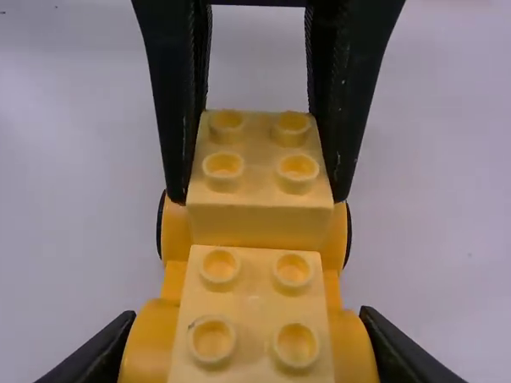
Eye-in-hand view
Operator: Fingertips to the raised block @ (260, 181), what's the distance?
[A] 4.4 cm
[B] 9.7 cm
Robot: [A] 4.4 cm
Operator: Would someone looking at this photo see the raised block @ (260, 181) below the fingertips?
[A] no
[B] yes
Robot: [A] no
